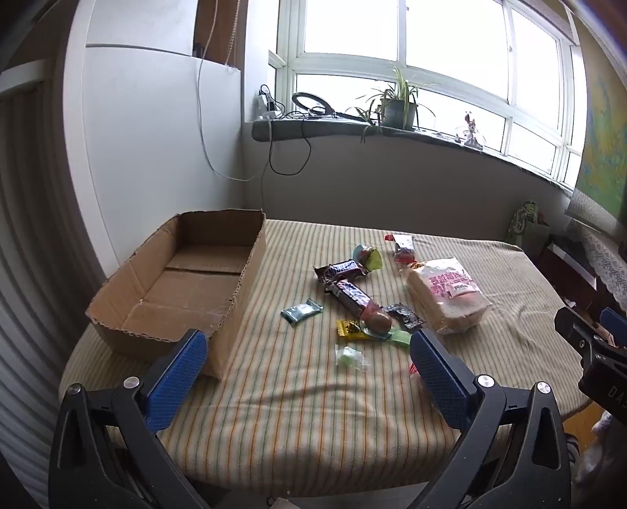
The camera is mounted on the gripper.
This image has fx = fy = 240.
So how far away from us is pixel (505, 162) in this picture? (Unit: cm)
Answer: Close to 65.2 cm.
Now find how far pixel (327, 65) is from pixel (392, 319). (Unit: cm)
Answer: 153.1 cm
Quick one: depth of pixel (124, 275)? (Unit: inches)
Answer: Somewhere near 9.6 in.
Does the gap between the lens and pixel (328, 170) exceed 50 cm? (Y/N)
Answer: Y
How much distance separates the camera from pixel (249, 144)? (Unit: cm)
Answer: Approximately 76.1 cm.
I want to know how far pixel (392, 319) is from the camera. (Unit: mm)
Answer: About 278 mm.
